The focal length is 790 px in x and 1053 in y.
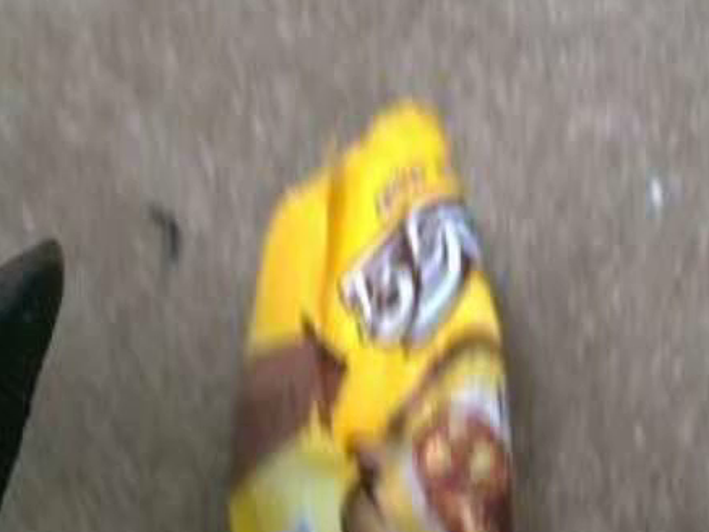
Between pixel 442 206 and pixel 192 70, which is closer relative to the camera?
pixel 442 206

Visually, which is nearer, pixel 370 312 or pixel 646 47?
pixel 370 312

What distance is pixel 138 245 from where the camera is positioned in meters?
0.25

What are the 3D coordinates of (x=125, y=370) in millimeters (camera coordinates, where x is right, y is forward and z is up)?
(-69, 234, -23)

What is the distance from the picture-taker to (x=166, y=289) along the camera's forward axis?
9.55 inches

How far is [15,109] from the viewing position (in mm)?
269

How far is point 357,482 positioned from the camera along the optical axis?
18.9 centimetres

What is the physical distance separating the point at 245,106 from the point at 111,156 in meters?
0.05

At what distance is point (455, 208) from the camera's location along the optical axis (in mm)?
220

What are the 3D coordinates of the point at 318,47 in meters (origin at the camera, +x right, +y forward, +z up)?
(-0.013, 0.275, 0.057)

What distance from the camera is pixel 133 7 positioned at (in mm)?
285

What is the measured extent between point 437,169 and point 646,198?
2.78 inches

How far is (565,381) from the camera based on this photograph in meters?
0.22

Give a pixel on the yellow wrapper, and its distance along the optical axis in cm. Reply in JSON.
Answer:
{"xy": [382, 461], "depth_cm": 19.0}

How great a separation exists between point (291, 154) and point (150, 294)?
0.06m

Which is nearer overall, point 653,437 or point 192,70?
point 653,437

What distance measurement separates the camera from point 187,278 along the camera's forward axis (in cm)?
24.4

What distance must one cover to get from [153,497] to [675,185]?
0.566 feet
